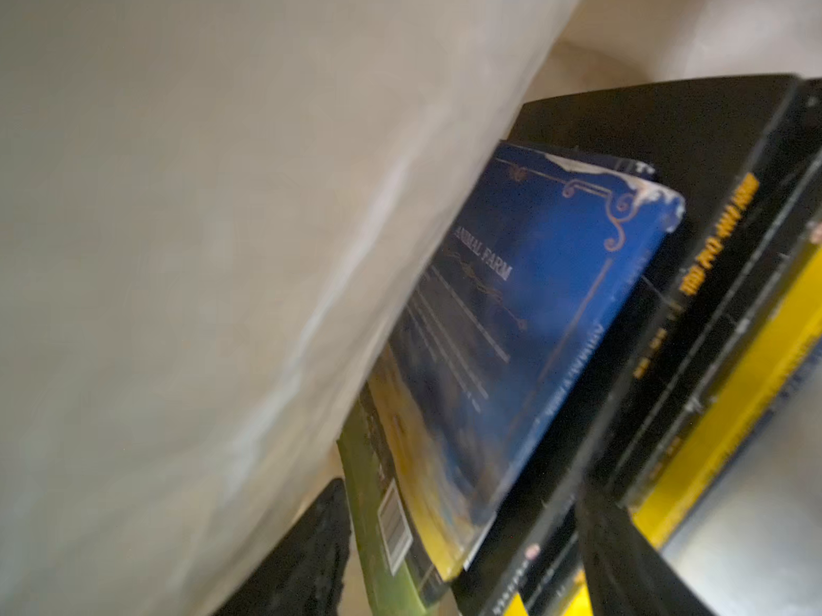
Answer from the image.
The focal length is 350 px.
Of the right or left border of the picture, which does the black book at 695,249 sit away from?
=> Left
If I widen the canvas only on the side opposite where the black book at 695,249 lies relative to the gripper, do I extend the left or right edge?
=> Left
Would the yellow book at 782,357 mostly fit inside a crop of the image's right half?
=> Yes
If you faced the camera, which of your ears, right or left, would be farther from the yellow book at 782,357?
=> Right
